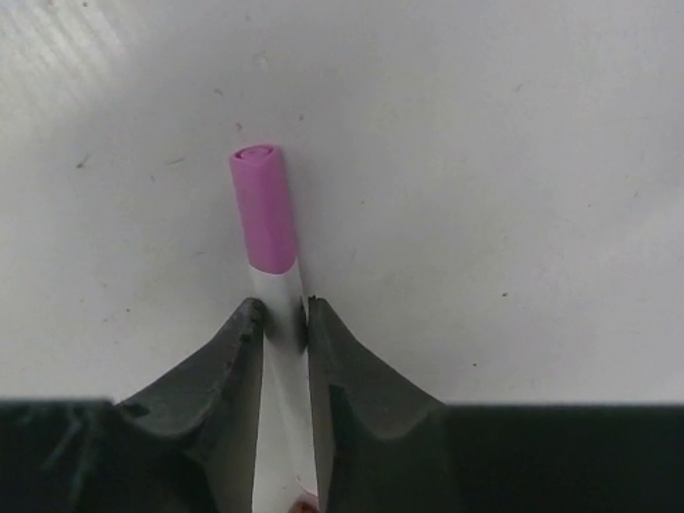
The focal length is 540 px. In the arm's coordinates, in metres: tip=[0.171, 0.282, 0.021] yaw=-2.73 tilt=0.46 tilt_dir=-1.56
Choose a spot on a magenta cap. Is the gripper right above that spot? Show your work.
Magenta cap: pixel (255, 166)
Where the gripper would land: (285, 310)
Offset right in the image ~ -0.007 m
Offset up in the image ~ 0.042 m
Image right, in the arm's axes = (cos(yaw), sin(yaw)) = (cos(-2.73), sin(-2.73)) = (-0.916, -0.400)
Image up, in the arm's axes = (-sin(yaw), cos(yaw)) = (0.400, -0.916)
Move = offset right * image right + offset up * image up = -0.007 * (-0.916, -0.400) + 0.042 * (0.400, -0.916) = (0.023, -0.036) m
New position = tip + move = (0.171, 0.282) + (0.023, -0.036) = (0.194, 0.246) m
Length of the move = sqrt(0.023**2 + (-0.036)**2) = 0.043 m
Lined up (within 0.02 m)? 0.043 >= 0.02, so no
